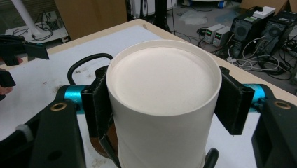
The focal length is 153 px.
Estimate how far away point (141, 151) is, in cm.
8.3
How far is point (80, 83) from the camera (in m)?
0.367
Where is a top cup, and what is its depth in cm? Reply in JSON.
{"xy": [162, 101], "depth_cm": 7.3}
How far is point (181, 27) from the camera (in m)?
2.113
